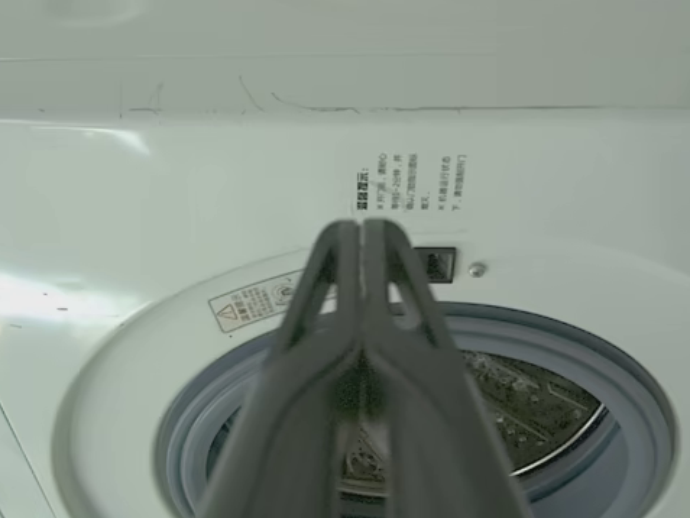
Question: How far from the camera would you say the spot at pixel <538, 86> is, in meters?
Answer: 0.293 m

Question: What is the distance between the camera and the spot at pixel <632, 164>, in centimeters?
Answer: 29.5 cm

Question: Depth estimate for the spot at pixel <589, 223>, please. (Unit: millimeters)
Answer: 314 mm

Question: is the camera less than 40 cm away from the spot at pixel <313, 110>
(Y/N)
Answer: Y

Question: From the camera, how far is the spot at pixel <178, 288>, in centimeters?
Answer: 34.4 cm

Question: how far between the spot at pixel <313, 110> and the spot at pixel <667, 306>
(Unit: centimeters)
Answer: 22.1 cm

